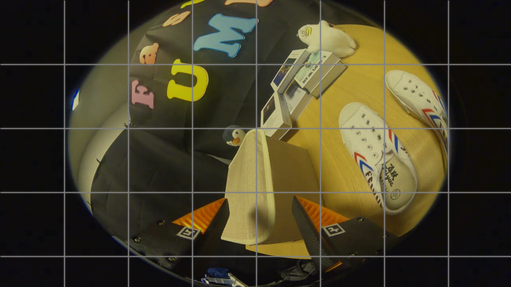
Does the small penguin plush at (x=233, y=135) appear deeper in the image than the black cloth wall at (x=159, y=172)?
Nope.
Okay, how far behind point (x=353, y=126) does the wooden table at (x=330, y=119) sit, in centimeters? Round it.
12
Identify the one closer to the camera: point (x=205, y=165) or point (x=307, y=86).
point (x=307, y=86)
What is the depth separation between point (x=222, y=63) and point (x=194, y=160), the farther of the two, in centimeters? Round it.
45
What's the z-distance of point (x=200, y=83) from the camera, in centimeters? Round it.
69
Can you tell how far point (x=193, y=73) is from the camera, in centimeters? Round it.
63
